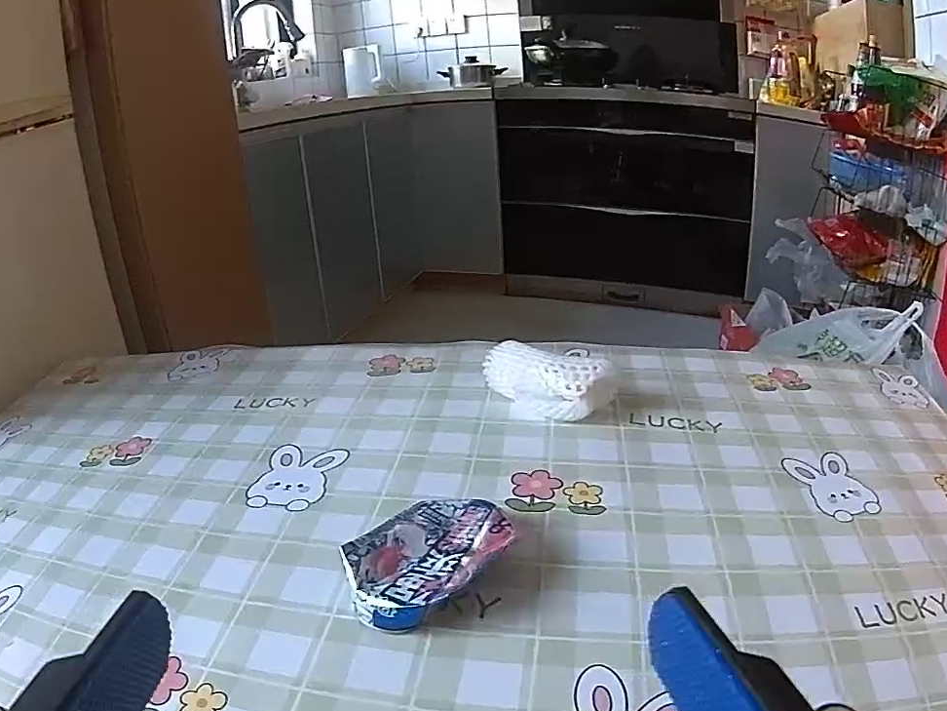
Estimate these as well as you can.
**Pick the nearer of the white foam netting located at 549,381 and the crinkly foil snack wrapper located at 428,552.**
The crinkly foil snack wrapper is in front.

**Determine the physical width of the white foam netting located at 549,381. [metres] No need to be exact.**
0.07 m wide.

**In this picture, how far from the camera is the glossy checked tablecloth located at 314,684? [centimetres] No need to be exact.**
Roughly 33 cm from the viewpoint.

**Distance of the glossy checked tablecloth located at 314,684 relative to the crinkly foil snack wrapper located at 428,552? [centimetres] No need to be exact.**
approx 12 cm

